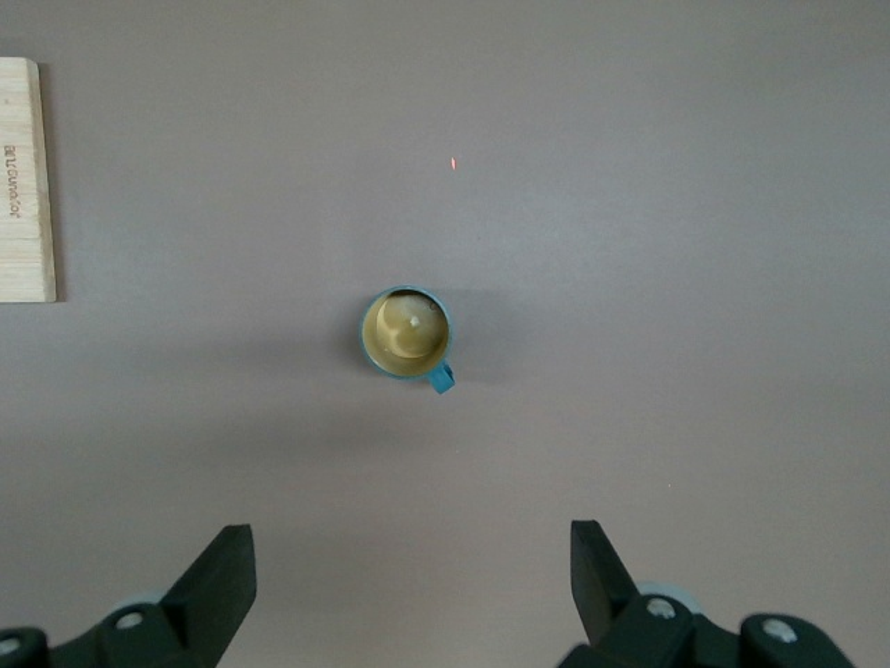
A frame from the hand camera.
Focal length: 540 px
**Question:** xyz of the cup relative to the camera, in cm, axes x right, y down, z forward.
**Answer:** [-4.4, -1.3, 56.3]

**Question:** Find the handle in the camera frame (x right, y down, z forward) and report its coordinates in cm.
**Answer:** [-0.8, 4.0, 53.1]

